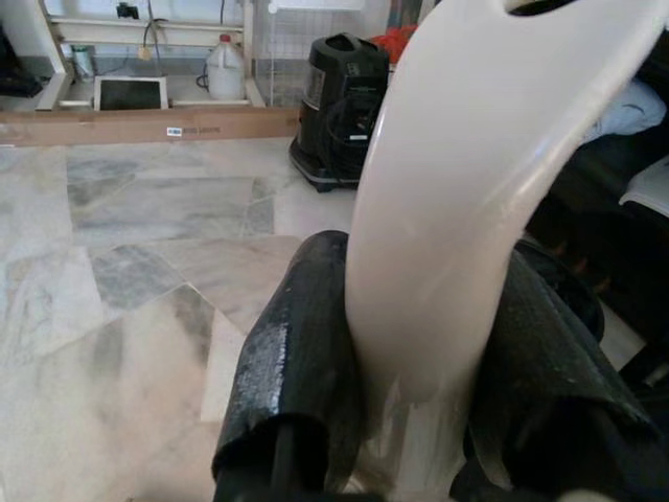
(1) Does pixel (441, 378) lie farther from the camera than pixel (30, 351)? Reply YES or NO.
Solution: NO
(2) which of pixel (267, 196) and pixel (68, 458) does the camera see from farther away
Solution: pixel (267, 196)
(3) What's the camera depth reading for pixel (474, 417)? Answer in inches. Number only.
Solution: 2.5
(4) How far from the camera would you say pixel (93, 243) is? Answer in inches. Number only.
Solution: 40.5
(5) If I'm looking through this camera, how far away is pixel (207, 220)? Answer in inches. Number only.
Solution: 45.0
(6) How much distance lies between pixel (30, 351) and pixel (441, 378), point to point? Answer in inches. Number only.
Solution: 38.4
